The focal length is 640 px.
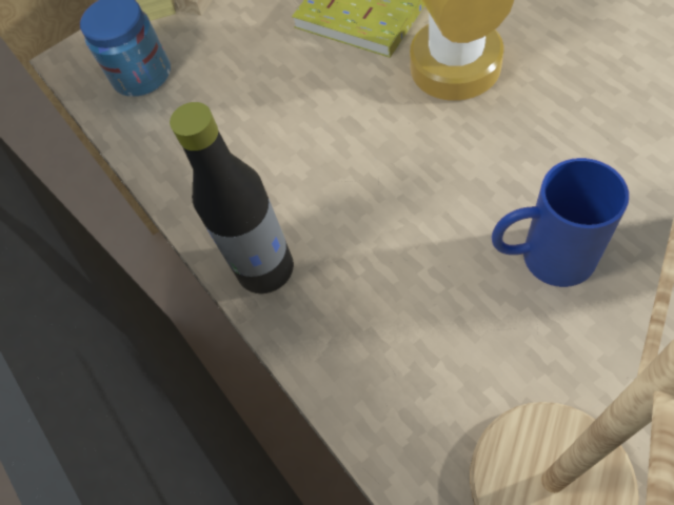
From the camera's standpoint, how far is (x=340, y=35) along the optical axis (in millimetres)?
773

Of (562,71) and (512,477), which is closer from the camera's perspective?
(512,477)

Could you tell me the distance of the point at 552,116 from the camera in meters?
0.689

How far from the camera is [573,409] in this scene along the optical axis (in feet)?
1.736

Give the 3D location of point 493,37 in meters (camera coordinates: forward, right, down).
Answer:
(0.707, 0.174, -0.239)

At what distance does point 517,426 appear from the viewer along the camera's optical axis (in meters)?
0.528

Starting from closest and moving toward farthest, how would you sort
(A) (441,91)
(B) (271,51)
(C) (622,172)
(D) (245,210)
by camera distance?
(D) (245,210) → (C) (622,172) → (A) (441,91) → (B) (271,51)

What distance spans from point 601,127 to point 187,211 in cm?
45.2

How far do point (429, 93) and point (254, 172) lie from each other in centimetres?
28.4

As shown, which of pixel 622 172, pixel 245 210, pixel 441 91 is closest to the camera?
pixel 245 210

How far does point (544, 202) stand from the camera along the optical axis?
51.5 cm

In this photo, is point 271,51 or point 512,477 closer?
point 512,477

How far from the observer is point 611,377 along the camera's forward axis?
55.1 centimetres

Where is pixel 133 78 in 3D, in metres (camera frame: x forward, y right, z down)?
(0.747, -0.240, -0.205)

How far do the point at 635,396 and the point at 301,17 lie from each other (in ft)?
2.104

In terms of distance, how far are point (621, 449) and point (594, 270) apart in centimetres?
16.7

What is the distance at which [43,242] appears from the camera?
610mm

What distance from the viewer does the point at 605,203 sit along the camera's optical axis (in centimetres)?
55.4

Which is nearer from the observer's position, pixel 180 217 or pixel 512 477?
pixel 512 477

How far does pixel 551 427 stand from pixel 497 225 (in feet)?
0.569

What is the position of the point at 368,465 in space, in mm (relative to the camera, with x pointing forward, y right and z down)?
(542, 26, 182)

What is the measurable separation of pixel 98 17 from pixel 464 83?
0.416m

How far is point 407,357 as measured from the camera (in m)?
0.582
